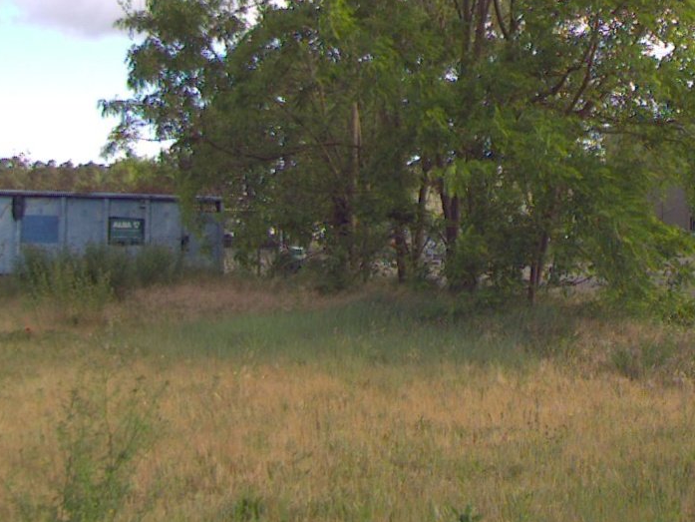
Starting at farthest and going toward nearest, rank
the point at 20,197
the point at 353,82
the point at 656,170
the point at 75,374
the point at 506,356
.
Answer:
the point at 20,197 > the point at 656,170 > the point at 353,82 > the point at 506,356 > the point at 75,374

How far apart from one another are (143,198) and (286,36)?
757cm

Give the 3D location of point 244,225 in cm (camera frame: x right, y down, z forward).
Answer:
(-141, -48, 1384)

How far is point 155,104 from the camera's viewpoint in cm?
1591

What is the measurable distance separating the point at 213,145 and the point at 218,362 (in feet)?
19.9

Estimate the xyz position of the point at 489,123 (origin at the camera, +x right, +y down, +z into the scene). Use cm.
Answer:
(143, -134, 980)

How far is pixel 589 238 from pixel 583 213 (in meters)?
0.33

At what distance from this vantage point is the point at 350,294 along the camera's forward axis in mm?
12303

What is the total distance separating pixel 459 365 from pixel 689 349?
2.14 m

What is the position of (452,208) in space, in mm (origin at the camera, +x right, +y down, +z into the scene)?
(1555, -755, 14415)

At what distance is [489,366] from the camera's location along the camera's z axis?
30.3ft

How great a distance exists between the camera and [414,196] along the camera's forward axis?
16.0m

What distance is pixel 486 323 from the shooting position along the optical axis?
10684 mm

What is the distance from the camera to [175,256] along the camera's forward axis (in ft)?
56.8

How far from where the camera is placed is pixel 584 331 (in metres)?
10.4

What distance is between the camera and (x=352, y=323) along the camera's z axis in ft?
36.6

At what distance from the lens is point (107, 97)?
17.5 m

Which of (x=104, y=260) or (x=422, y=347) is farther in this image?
(x=104, y=260)

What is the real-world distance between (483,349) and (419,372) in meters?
1.04

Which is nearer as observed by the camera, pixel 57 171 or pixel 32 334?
pixel 32 334

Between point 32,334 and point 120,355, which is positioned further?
point 32,334

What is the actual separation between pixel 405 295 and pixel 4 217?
8.47m

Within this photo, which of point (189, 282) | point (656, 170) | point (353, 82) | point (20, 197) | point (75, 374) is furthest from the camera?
point (20, 197)
